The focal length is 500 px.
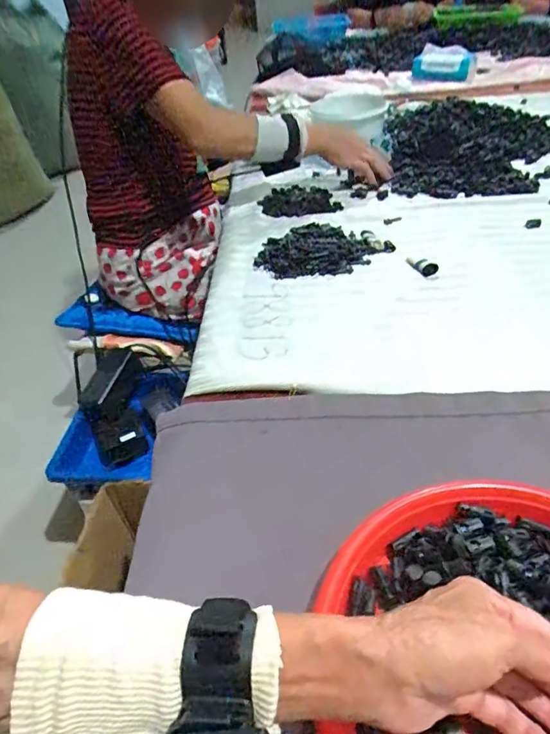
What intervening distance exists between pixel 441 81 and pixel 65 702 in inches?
61.98

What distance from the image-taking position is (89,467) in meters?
0.82

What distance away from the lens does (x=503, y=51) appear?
5.297 ft

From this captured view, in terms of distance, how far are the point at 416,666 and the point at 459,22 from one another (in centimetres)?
199.3

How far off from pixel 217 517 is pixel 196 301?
1.807 feet

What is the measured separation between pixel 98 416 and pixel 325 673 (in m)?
0.73

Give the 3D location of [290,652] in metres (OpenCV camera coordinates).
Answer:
(0.008, 0.144, 0.251)

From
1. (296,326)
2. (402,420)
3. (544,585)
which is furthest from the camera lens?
(296,326)

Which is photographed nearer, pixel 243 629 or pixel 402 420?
pixel 243 629

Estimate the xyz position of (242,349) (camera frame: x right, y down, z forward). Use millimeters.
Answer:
(-37, -20, 570)

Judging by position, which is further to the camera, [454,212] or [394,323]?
[454,212]

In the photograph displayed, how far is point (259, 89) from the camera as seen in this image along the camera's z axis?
4.646 feet

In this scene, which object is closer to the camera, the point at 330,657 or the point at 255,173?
the point at 330,657

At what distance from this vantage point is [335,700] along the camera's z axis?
24.5 centimetres

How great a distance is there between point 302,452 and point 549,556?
8.67 inches

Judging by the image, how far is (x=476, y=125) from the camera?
3.154ft

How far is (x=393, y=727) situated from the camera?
9.61 inches

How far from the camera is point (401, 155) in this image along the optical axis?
3.097ft

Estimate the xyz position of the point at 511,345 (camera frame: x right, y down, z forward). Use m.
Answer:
(0.270, -0.025, 0.568)

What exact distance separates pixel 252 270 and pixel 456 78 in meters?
1.08

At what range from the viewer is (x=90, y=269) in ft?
6.24

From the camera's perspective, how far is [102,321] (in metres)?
1.01

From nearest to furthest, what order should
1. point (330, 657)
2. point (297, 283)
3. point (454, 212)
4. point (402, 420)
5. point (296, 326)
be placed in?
point (330, 657) → point (402, 420) → point (296, 326) → point (297, 283) → point (454, 212)
